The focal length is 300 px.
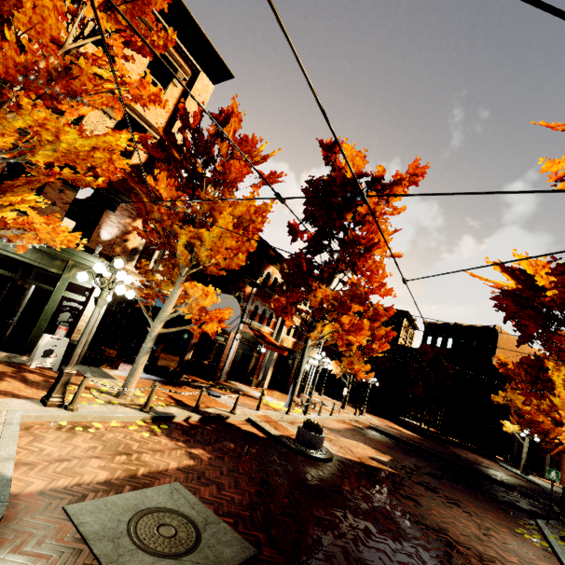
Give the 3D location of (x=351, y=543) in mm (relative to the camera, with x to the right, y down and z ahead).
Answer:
(1314, 5015, 5717)

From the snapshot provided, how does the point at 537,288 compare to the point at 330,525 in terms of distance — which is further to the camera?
the point at 537,288

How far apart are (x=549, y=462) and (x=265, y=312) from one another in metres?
29.4

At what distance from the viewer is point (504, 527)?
983cm

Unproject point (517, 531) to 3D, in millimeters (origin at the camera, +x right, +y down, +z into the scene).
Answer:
(7752, 8221, 9817)

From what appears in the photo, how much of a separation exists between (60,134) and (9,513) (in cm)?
604

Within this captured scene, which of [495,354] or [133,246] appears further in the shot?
[495,354]

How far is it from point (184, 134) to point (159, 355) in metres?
9.46

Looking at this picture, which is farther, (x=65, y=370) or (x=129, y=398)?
(x=129, y=398)

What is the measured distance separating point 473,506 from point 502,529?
1.40 meters

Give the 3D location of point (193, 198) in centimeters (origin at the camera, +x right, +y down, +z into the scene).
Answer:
(-344, -326, 1151)

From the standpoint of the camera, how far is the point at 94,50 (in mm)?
9036

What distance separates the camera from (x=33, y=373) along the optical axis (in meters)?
8.56

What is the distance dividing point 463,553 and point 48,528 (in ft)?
27.9

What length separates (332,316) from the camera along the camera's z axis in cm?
1681

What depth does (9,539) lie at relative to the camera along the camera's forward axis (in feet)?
11.0

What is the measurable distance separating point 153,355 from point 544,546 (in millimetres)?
15523

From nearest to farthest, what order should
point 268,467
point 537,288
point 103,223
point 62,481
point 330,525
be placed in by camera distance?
point 62,481 < point 330,525 < point 268,467 < point 103,223 < point 537,288

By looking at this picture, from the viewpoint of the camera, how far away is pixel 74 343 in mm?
9967

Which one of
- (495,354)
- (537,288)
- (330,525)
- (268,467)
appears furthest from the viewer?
(495,354)

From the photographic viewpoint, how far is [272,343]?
20.7 m

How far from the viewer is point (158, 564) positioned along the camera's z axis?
3.69 m

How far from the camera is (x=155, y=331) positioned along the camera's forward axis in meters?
9.43
